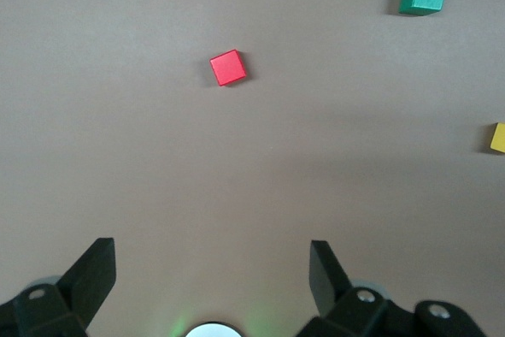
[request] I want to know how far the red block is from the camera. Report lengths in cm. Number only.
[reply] 55.9
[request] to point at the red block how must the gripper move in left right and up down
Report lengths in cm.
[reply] 0.0 to the right, 14.1 up
